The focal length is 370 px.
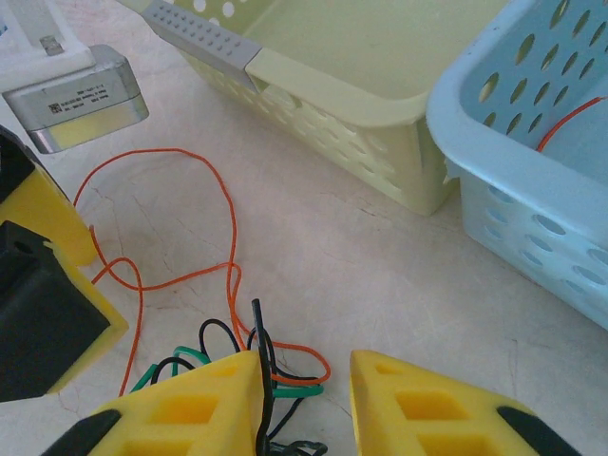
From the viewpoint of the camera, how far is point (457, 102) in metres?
0.089

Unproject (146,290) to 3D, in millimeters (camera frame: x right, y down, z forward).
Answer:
(-86, 34, 209)

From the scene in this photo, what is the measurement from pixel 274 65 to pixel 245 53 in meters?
0.014

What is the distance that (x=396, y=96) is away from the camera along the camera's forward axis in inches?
7.85

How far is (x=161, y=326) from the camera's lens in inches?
7.71

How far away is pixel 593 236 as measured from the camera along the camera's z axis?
0.070m

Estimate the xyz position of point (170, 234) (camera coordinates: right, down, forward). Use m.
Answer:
(-0.076, 0.003, 0.219)

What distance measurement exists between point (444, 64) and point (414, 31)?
0.106 ft

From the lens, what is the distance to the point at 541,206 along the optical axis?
75 mm

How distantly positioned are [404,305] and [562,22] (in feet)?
0.361

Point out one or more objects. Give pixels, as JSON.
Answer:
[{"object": "dark strand", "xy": [258, 328]}]

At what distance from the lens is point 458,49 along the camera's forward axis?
7.73 inches

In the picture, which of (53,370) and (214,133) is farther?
(214,133)

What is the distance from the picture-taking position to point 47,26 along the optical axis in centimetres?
13.2

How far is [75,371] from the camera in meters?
0.141

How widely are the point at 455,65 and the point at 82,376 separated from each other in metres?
0.226

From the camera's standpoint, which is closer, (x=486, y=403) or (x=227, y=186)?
(x=486, y=403)

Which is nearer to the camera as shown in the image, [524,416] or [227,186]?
[524,416]
